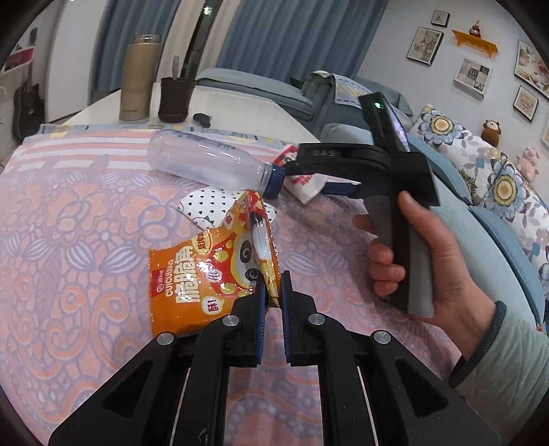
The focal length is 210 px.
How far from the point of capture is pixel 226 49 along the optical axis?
1432 millimetres

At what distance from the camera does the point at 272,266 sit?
10.9 cm

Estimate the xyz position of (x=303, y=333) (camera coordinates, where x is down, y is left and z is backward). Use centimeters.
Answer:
(3.9, -1.1, -7.0)

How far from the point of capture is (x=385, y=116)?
16.0 cm

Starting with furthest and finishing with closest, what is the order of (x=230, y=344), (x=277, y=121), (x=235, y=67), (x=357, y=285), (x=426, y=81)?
(x=235, y=67) > (x=426, y=81) > (x=277, y=121) > (x=357, y=285) > (x=230, y=344)

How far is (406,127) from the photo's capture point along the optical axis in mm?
1088

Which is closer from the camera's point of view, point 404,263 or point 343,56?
point 404,263

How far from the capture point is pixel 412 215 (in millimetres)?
144

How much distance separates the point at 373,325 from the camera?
0.16 meters

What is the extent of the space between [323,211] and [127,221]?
0.739ft

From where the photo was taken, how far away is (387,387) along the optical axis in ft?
0.14

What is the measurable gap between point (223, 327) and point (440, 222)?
16.9 cm

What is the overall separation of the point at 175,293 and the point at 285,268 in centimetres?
9.9

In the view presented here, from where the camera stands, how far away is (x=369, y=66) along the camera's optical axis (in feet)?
5.44

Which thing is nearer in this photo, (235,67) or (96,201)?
(96,201)

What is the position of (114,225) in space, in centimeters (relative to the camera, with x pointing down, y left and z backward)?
(-0.2, 14.2, -14.8)

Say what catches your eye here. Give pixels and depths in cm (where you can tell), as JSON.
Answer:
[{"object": "clear plastic bottle", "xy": [209, 163]}, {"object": "patterned tablecloth", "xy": [86, 240]}, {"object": "orange snack bag", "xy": [209, 274], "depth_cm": 12.1}]

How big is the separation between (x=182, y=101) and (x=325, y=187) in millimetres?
325
